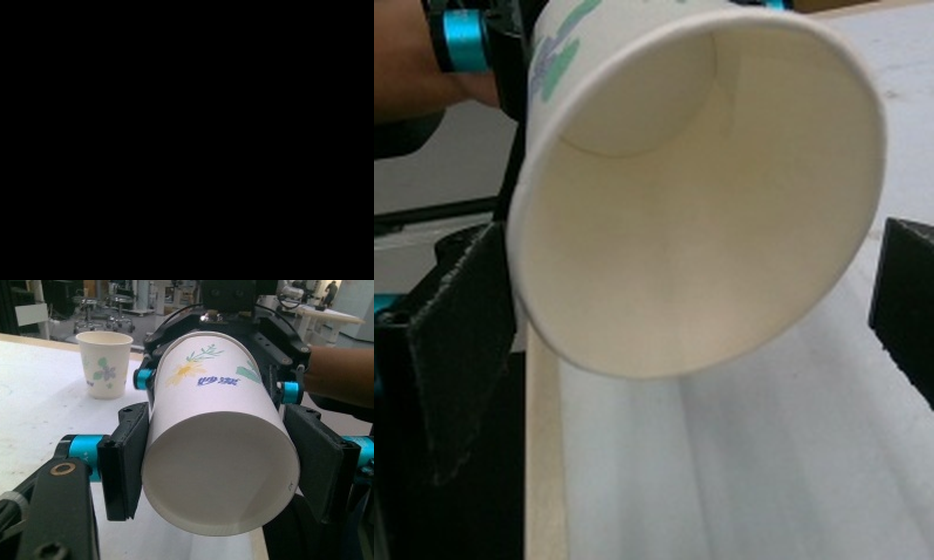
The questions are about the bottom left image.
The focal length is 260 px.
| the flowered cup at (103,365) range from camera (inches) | 13 |
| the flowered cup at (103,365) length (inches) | 4 |
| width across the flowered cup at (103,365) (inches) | 2 |
